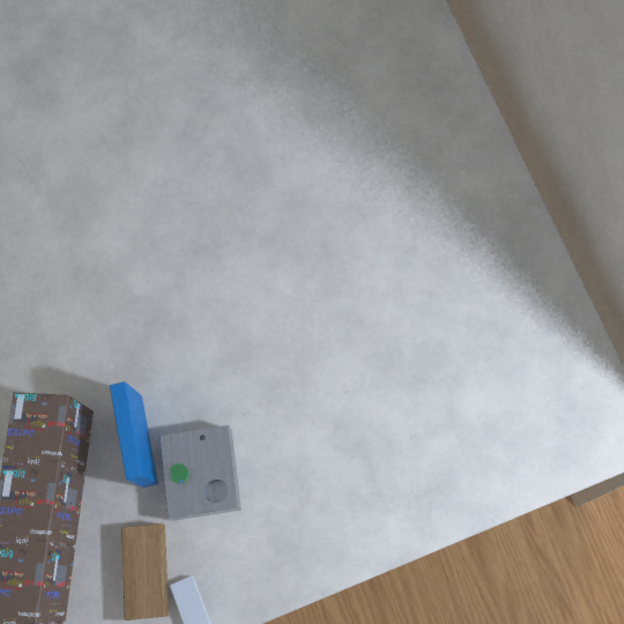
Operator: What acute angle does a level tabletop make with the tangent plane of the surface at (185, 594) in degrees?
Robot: approx. 0°
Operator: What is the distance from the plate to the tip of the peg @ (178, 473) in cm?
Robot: approx. 1 centimeter
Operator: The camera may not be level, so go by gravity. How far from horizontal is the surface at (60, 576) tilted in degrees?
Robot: approx. 90°
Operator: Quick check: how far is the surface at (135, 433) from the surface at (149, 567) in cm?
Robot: approx. 14 centimeters
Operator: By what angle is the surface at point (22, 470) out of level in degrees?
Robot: approx. 0°
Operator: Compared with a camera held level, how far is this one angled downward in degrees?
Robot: approx. 74°
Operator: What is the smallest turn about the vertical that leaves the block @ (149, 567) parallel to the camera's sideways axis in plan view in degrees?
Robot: approx. 85°
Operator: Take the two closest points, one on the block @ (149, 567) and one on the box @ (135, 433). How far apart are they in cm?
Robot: approx. 4 centimeters
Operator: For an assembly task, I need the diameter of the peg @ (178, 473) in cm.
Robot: approx. 2 centimeters
